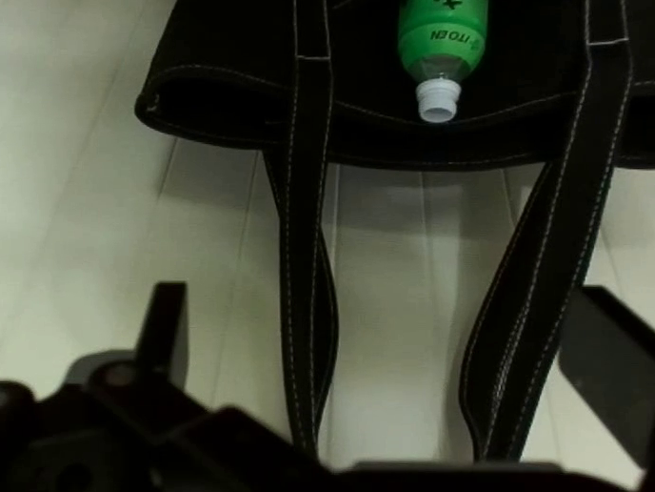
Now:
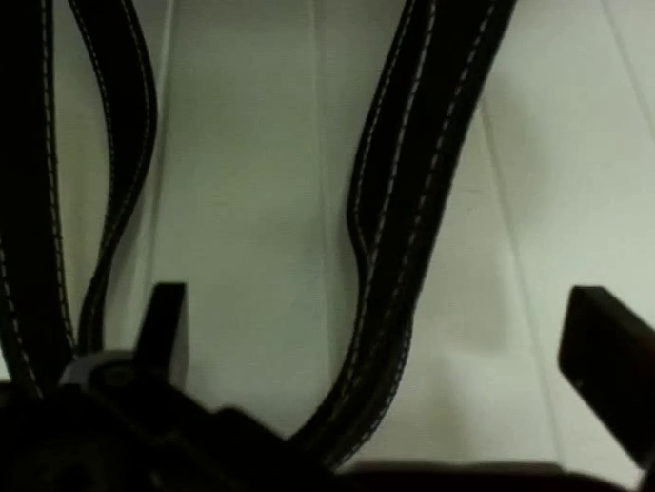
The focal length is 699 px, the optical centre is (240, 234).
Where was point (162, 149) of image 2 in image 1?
[336, 338]
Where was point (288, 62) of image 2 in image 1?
[414, 289]
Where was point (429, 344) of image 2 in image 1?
hidden
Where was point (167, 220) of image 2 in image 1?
[342, 386]
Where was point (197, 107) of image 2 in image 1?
[357, 312]
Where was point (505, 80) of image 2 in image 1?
hidden
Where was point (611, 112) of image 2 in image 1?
hidden
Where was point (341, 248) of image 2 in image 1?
[450, 420]
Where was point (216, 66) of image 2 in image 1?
[367, 285]
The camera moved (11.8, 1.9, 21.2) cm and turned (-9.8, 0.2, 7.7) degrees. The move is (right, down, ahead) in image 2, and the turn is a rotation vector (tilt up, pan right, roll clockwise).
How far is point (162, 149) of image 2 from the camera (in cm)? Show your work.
Match in image 1: (336, 338)
Lens distortion: small
Without the rotation = (336, 338) rotated by (9.8, -0.2, -7.7) degrees = (338, 205)
Parallax in x = 338 − 162 = 176 px
Pixels from centre = 338 − 240 = 98 px
Depth = (focal length × move right − pixels from centre × move ahead) ÷ parallax = (699 × 11.8 − 98 × 21.2) ÷ 176 = (8248.2 − 2077.6) ÷ 176 = 6170.6 ÷ 176 = 35.1 cm
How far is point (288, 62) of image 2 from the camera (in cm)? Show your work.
Match in image 1: (414, 289)
Lens distortion: small
Without the rotation = (414, 289) rotated by (9.8, -0.2, -7.7) degrees = (410, 146)
Parallax in x = 410 − 288 = 122 px
Pixels from centre = 410 − 240 = 170 px
Depth = (focal length × move right − pixels from centre × move ahead) ÷ parallax = (699 × 11.8 − 170 × 21.2) ÷ 122 = (8248.2 − 3604) ÷ 122 = 4644.2 ÷ 122 = 38.1 cm
